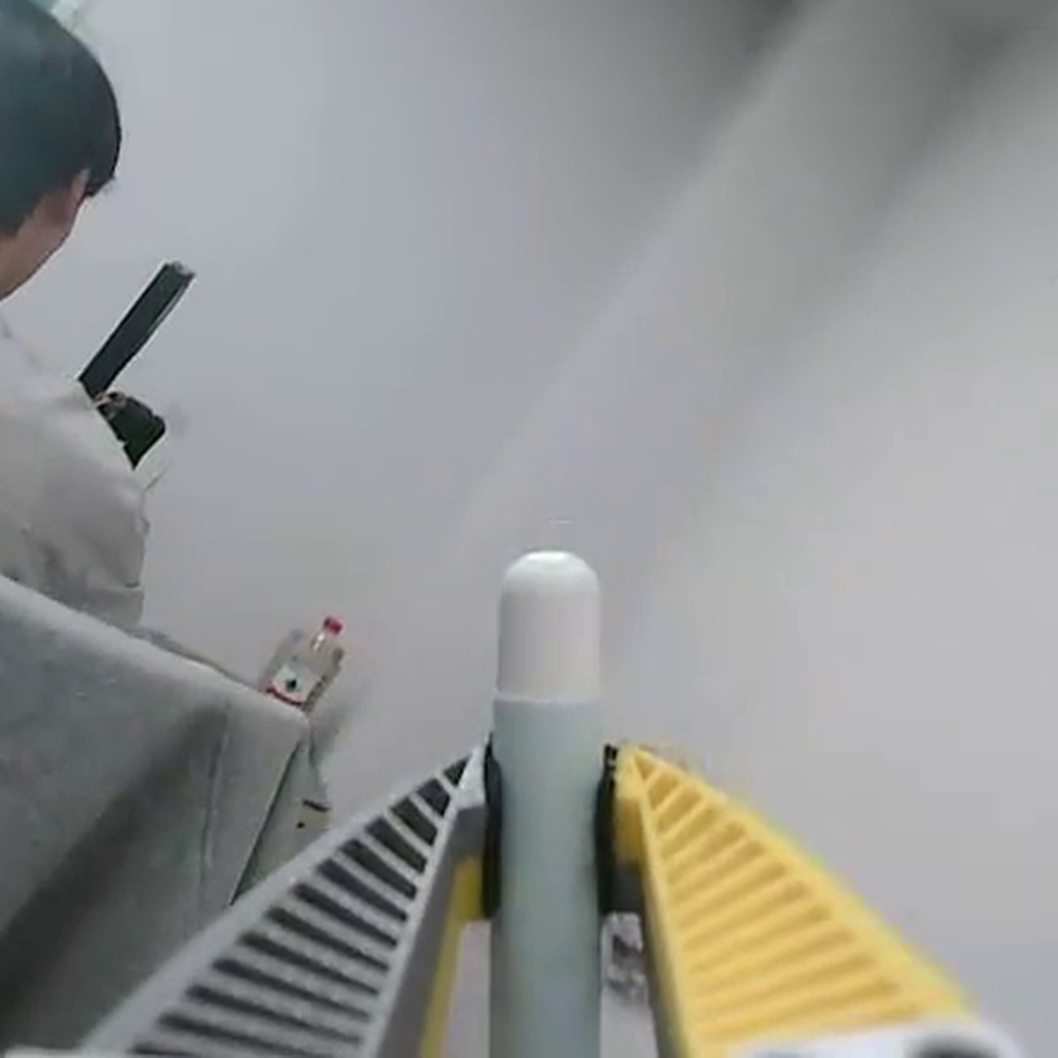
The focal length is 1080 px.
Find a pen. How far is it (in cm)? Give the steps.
Location: (550, 820)
Opposite edges: (500, 804), (595, 805)
Apparent size = √((595 − 500)² + (805 − 804)²) = 95 px
True size ≈ 1.1 cm
Distance = focal length × true size ÷ apparent size = 1080 × 1.1 ÷ 95 = 12.5 cm
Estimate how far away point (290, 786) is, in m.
0.644
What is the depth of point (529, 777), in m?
0.125
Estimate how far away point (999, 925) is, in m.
0.849
